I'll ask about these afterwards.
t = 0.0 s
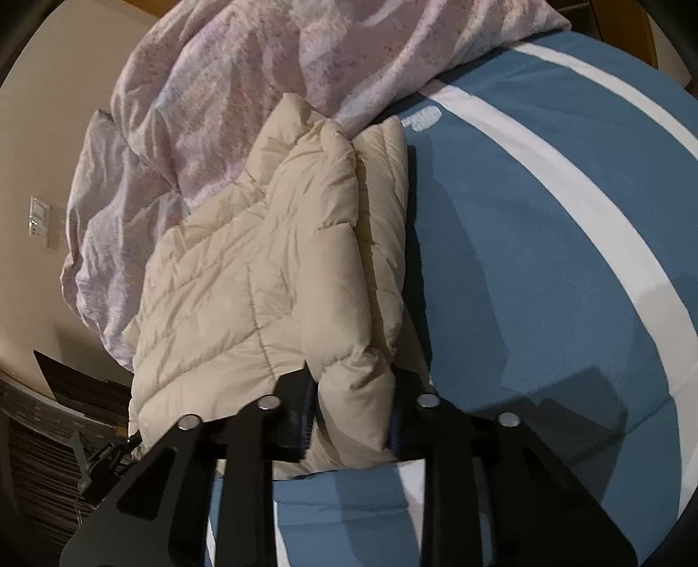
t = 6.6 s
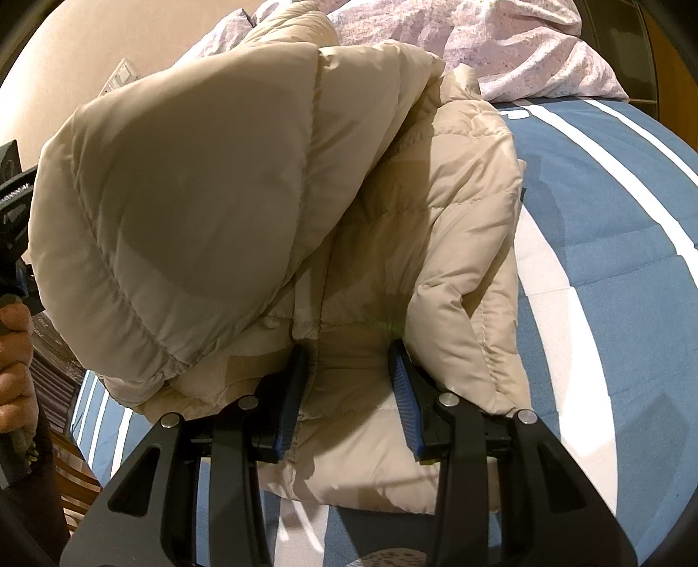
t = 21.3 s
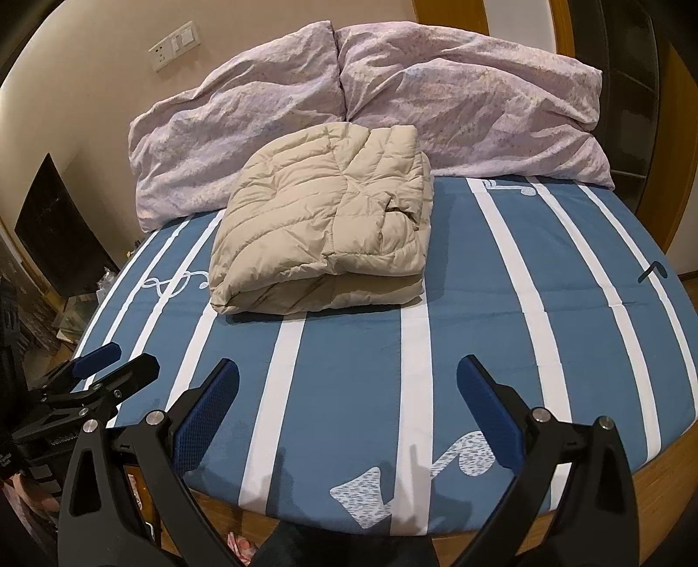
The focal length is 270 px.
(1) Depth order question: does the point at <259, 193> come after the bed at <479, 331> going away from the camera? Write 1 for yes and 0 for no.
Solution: 1
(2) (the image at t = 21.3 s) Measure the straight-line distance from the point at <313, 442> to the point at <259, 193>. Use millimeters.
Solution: 312
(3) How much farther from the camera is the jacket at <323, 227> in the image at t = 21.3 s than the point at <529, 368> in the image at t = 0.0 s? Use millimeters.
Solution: 174
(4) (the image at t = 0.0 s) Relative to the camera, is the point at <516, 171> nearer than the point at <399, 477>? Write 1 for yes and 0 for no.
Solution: 0
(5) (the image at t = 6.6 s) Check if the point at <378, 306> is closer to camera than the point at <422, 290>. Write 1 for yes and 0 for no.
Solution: 0
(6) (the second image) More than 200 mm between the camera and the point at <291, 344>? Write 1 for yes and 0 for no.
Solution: 0
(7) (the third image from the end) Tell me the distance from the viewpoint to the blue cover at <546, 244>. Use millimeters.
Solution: 104
